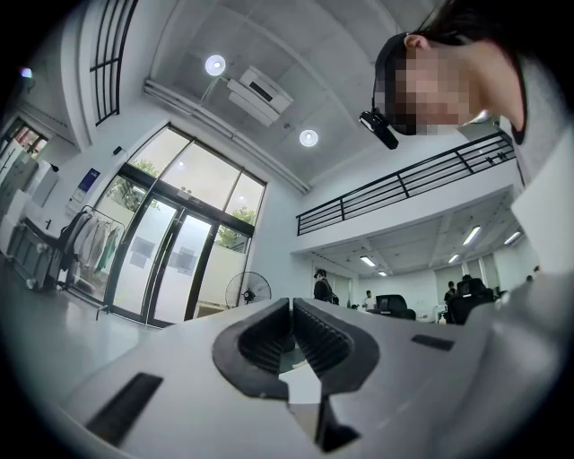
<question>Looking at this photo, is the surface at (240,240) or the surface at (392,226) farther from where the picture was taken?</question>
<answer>surface at (240,240)</answer>
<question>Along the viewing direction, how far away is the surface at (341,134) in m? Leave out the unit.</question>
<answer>3.96</answer>
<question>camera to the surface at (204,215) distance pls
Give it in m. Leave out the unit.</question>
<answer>2.86</answer>
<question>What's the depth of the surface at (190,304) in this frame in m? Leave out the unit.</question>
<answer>2.17</answer>
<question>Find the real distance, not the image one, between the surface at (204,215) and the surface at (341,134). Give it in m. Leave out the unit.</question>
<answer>4.98</answer>
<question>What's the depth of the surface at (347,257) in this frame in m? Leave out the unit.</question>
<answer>4.62</answer>
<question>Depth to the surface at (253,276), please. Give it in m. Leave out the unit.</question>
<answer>2.31</answer>
